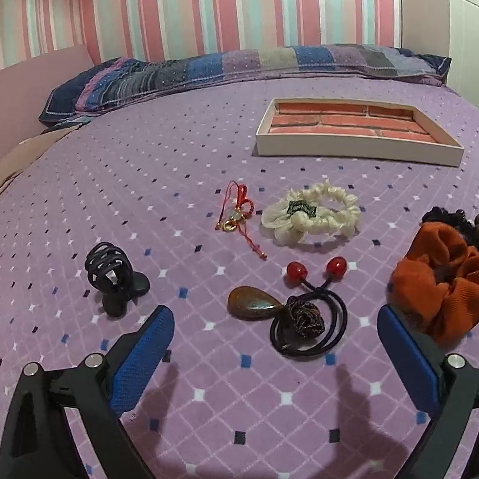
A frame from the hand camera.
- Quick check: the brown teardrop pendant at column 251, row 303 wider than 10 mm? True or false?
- true
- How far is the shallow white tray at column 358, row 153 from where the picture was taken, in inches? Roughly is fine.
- about 14 in
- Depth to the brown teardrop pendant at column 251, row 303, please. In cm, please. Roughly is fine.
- about 17 cm
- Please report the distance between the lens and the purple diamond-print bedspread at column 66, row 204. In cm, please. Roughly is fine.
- about 32 cm
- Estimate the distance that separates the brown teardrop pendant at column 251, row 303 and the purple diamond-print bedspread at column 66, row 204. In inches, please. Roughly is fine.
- about 15 in
